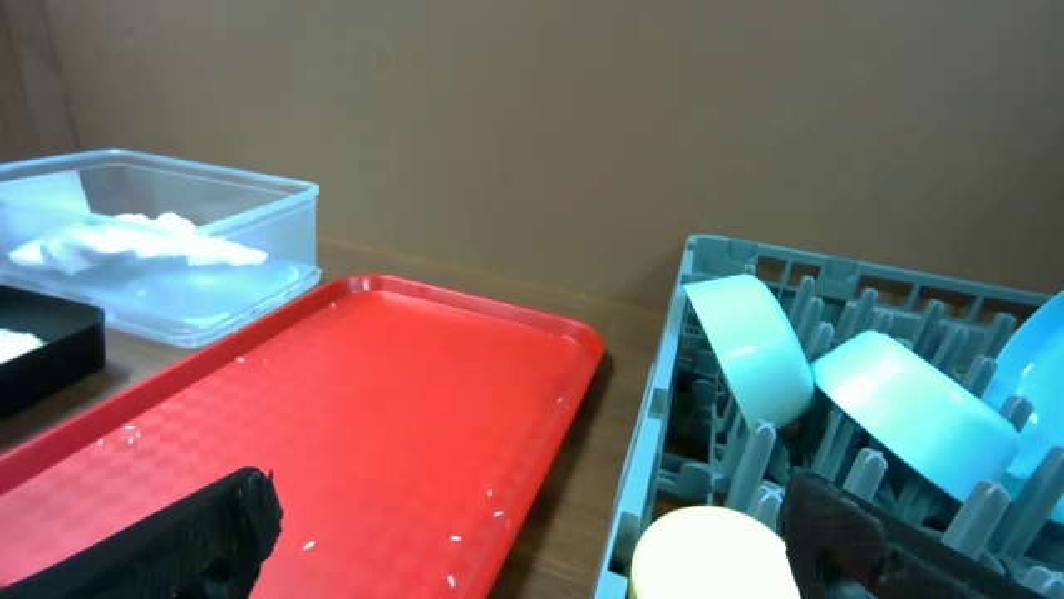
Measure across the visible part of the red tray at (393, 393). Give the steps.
Real span: about 33.5 cm
Edges: (47, 432), (561, 438)
Span in pixels = sqrt((561 - 47)^2 + (438 - 432)^2) = 514 px
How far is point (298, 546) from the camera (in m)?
0.298
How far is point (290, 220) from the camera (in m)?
0.549
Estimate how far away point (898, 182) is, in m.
0.500
